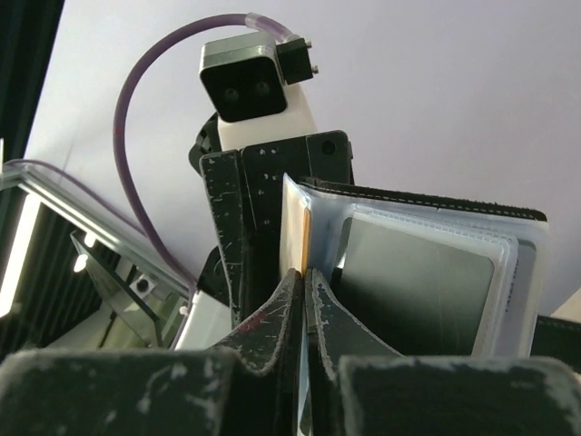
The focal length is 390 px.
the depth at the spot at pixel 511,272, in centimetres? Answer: 11.1 cm
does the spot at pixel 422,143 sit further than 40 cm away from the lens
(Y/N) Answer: Y
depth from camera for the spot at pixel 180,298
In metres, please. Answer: 0.788 m
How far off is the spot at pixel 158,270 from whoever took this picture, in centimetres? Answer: 78.4 cm
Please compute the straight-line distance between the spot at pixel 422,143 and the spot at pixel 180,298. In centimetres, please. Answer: 53.7 cm
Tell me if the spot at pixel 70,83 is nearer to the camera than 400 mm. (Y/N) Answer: N
